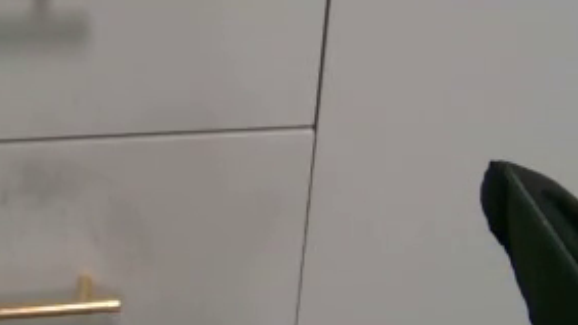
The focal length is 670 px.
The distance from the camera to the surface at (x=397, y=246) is 0.529 m.
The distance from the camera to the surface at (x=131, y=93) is 0.404 m.
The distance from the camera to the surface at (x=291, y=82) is 0.428 m.
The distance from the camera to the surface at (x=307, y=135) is 0.454 m.
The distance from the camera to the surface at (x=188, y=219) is 0.469 m.
